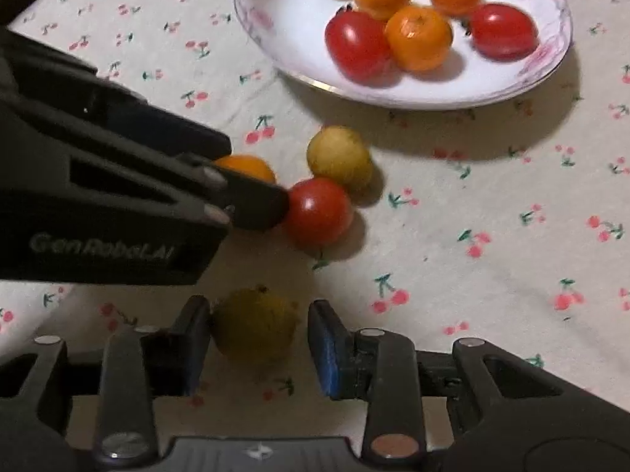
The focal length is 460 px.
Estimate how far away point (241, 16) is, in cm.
22.6
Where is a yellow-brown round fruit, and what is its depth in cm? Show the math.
Location: (338, 154)
Edge pixels: (311, 141), (373, 171)
Apparent size = √((373 - 311)² + (171 - 141)²) = 69 px
Real size ≈ 2.9 cm
Distance from the camera = focal length · real size / apparent size = 460 · 2.9 / 69 = 19.3 cm
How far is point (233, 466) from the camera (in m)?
0.053
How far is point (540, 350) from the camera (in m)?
0.151
